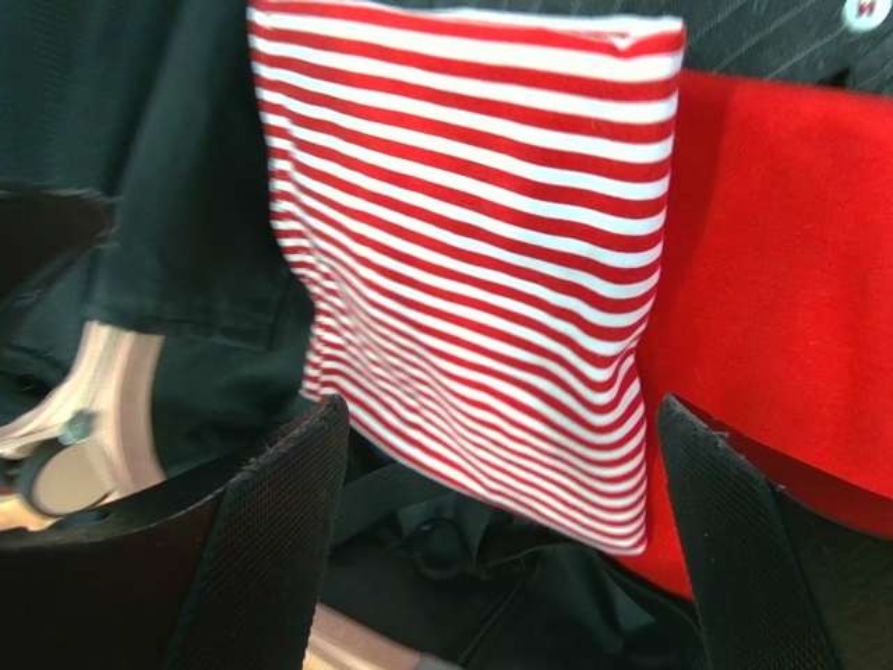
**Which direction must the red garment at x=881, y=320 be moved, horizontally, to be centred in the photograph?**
left

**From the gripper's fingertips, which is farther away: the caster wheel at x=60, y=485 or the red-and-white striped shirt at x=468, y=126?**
caster wheel

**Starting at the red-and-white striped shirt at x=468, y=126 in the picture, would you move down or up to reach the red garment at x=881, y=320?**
down

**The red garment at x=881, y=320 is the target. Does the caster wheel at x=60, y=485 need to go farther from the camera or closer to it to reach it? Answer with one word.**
closer

